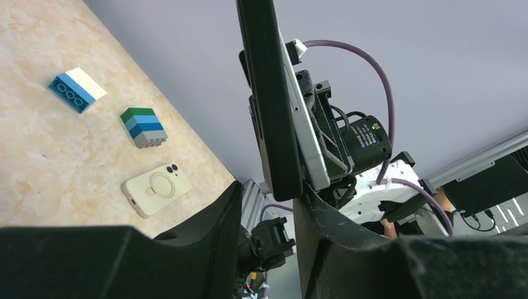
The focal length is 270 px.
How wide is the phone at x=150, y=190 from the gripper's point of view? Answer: approximately 7.3 cm
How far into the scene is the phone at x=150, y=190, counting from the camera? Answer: approximately 50.1 cm
